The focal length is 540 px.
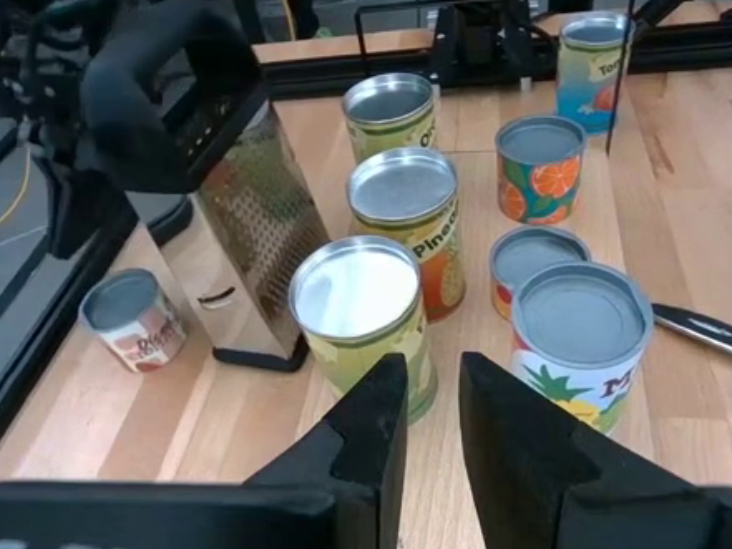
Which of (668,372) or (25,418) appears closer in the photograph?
(668,372)

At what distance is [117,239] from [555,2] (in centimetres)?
64.9

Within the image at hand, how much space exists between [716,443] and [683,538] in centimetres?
35.4

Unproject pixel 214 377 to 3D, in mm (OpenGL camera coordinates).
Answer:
(-120, -82, -429)

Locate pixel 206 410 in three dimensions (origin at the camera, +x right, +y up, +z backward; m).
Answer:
(-0.120, -0.103, -0.408)

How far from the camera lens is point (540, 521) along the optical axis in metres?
0.06

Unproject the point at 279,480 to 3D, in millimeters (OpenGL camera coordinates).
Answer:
(-9, -22, -59)

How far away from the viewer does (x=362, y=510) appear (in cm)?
4.8

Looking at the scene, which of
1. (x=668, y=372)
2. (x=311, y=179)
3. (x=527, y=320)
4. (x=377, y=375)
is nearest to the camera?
(x=377, y=375)

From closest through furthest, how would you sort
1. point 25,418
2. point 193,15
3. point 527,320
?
point 527,320 < point 193,15 < point 25,418

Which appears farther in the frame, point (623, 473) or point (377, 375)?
point (377, 375)

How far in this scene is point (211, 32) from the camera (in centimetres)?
32.6

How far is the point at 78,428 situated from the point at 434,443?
283mm

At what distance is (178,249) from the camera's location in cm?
34.4

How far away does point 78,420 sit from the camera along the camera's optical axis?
0.42m

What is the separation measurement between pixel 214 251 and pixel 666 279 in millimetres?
337

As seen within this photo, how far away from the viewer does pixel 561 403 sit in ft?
0.84

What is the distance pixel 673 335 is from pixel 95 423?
1.436ft

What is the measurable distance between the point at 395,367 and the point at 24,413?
452mm

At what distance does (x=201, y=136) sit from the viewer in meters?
0.32

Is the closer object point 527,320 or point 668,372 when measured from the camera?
point 527,320

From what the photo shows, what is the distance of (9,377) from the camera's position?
0.45 meters

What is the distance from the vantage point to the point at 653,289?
0.41 meters
